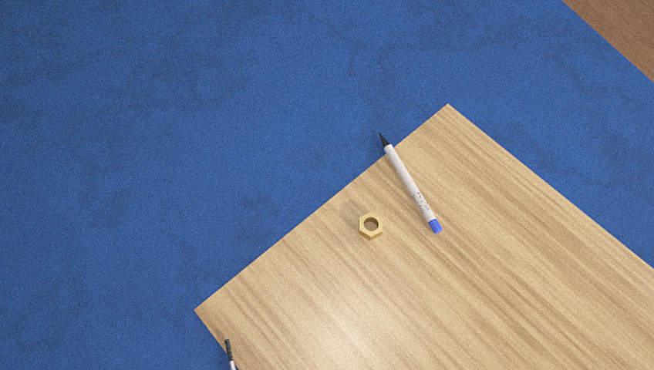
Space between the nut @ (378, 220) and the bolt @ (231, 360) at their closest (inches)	5.2 inches
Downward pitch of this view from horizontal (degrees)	63 deg
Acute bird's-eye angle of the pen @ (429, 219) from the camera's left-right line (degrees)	65 deg
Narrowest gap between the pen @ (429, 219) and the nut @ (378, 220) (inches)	1.4 inches
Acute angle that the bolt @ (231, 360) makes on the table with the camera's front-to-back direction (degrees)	19 deg
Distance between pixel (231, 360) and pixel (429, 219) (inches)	7.5 inches
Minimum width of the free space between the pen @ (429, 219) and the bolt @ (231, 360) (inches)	7.2 inches
